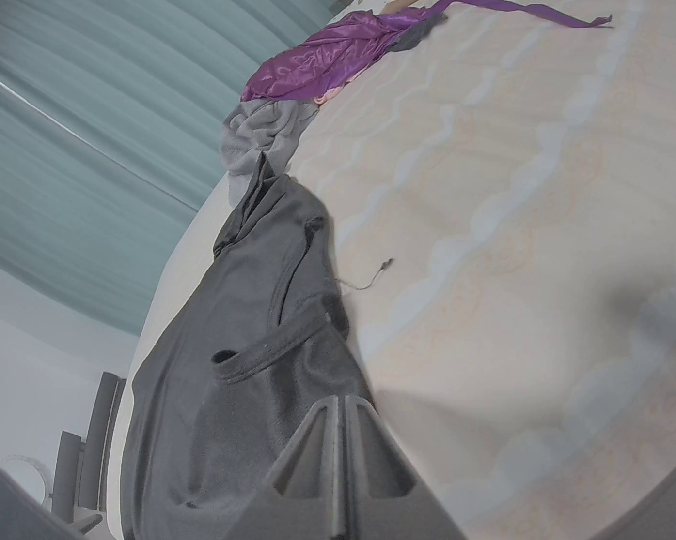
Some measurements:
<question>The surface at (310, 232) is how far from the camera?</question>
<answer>It's about 0.193 metres away.</answer>
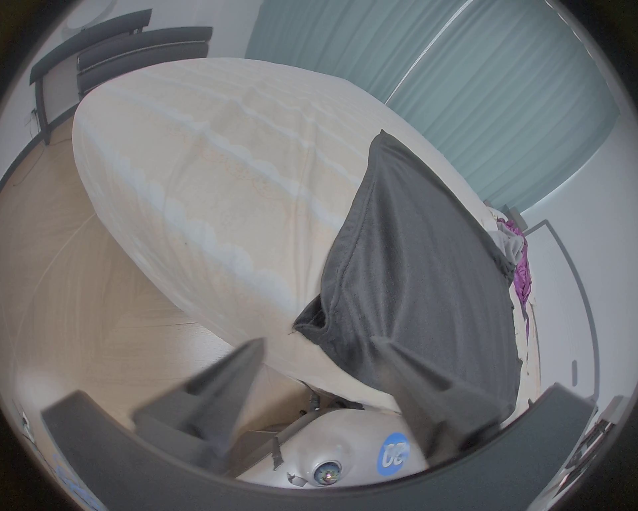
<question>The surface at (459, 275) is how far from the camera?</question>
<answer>It's about 0.197 metres away.</answer>
